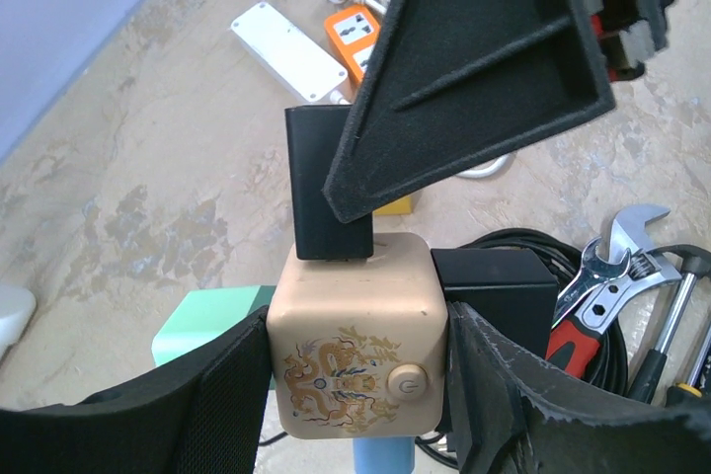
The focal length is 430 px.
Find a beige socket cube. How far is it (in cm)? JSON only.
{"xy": [357, 311], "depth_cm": 12.5}
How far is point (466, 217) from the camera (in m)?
0.374
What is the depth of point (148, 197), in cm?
42.9
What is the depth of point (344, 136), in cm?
12.0
